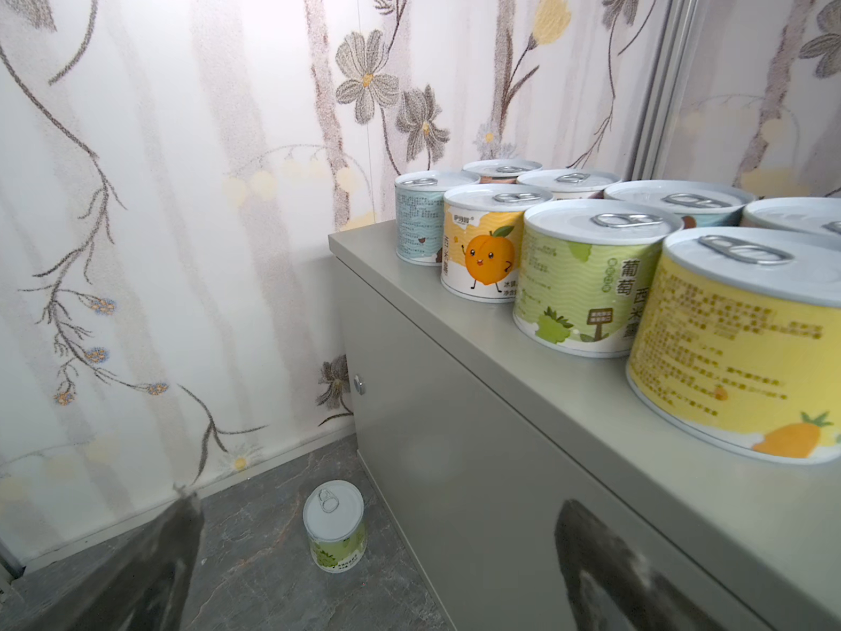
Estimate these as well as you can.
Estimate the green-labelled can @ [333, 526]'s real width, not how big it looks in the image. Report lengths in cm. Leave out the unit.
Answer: 7.1
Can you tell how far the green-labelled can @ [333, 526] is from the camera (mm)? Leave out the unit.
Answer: 427
